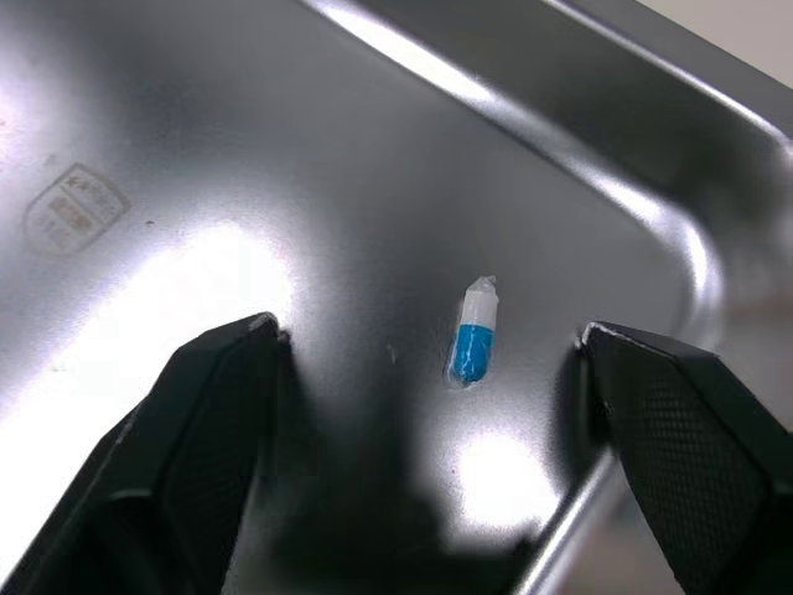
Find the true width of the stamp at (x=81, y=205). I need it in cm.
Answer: 2.3 cm or so.
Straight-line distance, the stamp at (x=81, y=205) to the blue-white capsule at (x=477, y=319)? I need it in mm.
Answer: I get 97 mm.
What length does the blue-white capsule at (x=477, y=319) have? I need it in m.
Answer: It comes to about 0.025 m.
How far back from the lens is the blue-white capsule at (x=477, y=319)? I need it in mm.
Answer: 107 mm from the camera.
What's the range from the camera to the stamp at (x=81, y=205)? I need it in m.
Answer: Estimated at 0.115 m.
